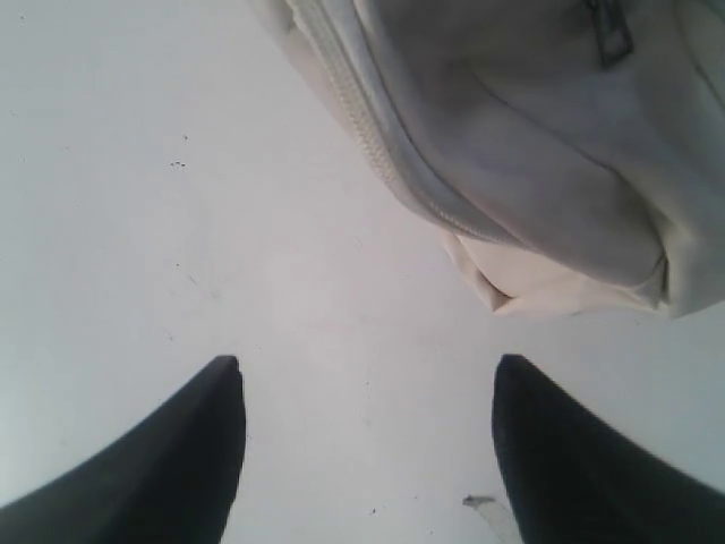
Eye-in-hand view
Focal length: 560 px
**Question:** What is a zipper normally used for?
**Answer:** It is used to open and close an item such as a bag or a piece of clothing.

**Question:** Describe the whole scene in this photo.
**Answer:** A grey fabric item with a zipper and a lighter, beige-looking underside lies at the top right of a pale surface marked with small dark specks. Two black gripper fingers reach in from the bottom corners. A small scrap with a dark end and a paler part lies beside the right finger.

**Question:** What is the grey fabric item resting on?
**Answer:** A pale, whitish surface.

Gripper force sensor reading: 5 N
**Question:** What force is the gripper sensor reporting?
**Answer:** The gripper force sensor is reporting 5 N.

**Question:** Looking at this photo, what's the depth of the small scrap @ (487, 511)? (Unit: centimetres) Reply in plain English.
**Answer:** The distance from the camera to the small scrap @ (487, 511) is 27.4 centimeters.

